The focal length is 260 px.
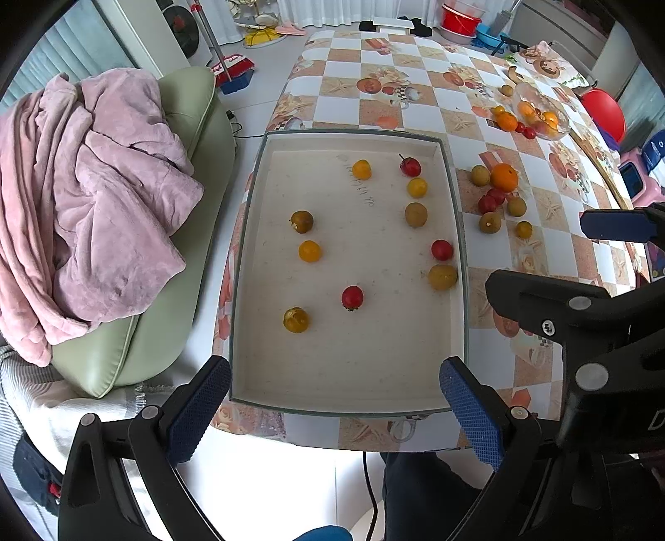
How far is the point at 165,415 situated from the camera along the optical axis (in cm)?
6.2

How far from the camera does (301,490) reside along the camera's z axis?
674 millimetres

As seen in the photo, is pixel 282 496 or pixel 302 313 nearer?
pixel 302 313

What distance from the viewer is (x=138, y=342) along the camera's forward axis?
473 mm

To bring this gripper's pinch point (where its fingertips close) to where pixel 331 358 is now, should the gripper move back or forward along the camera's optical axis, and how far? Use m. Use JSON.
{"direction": "forward", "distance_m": 0.102}

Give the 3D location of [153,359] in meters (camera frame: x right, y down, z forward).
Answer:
(-0.484, 0.200, 0.540)

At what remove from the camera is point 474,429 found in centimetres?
7.0

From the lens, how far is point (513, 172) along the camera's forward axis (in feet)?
0.792

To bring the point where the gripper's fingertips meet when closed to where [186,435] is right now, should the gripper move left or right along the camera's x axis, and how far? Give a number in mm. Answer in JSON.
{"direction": "left", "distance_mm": 50}

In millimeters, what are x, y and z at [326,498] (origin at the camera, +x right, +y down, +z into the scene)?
(-28, 741, 661)

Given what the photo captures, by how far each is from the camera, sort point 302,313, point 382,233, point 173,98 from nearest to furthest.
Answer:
point 302,313 < point 382,233 < point 173,98

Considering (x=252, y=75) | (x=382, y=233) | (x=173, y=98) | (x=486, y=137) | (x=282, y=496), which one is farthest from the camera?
(x=252, y=75)

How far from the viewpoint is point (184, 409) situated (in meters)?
0.068

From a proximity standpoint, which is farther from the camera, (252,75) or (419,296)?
(252,75)

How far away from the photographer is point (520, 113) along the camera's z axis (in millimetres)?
277

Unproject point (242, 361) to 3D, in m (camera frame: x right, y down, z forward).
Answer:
(-0.089, 0.074, 0.227)

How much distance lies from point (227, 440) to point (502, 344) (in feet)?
2.969

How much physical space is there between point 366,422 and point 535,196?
0.362 metres

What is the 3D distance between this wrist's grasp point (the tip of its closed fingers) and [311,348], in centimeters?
11.0

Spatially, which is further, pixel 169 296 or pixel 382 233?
pixel 169 296

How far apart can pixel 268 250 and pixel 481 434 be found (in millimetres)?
242

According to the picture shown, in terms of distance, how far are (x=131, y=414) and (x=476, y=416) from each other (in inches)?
26.66

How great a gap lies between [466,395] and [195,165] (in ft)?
2.592

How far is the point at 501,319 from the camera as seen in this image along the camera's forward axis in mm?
235

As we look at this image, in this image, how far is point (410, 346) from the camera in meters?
0.232

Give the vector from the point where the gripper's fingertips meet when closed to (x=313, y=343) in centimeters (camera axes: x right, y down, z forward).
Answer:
(-2.0, 2.0, 10.6)

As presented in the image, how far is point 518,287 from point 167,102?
838 mm
